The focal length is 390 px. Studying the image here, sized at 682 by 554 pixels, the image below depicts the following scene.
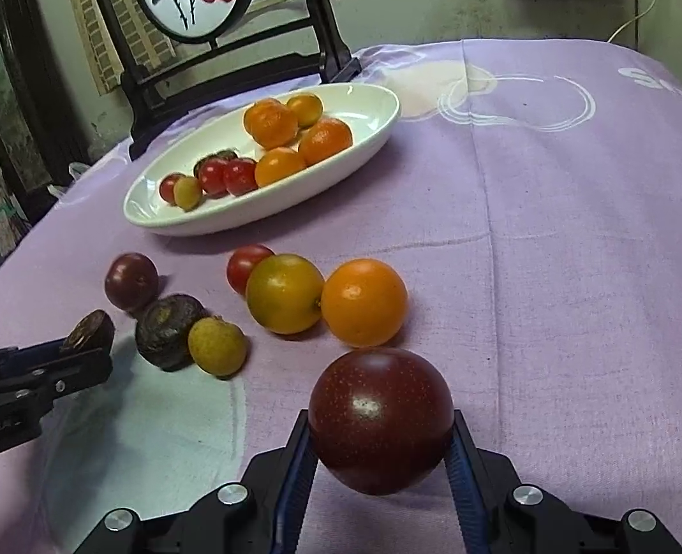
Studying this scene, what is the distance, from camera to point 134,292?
23.2cm

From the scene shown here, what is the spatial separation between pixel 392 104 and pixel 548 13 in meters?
0.88

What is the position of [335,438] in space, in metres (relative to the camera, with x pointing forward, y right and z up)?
(0.095, -0.002, -0.041)

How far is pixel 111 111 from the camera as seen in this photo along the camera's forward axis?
4.400ft

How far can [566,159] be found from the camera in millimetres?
232

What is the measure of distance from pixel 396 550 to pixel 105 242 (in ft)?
1.24

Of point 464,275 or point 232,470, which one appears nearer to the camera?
point 232,470

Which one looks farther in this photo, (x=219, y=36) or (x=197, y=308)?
(x=219, y=36)

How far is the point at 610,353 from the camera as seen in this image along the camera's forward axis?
13.0 centimetres

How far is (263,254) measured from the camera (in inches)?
8.39

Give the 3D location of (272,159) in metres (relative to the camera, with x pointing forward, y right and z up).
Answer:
(0.263, -0.049, 0.082)

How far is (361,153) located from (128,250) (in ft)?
0.72

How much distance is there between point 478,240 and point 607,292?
0.248ft

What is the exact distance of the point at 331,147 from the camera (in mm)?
266

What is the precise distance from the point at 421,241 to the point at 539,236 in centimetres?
6.6

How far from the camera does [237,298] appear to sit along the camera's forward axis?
224mm

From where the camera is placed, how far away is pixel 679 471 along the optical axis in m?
0.09

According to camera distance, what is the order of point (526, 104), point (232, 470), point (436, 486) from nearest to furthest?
point (436, 486), point (232, 470), point (526, 104)

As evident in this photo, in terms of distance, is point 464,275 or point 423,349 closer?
point 423,349

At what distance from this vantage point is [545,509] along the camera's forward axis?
0.06 meters

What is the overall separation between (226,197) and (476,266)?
8.27 inches

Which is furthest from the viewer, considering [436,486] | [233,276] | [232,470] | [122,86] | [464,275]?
[122,86]

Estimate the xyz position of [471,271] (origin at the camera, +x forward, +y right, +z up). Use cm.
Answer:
(18.9, 6.5, 0.3)
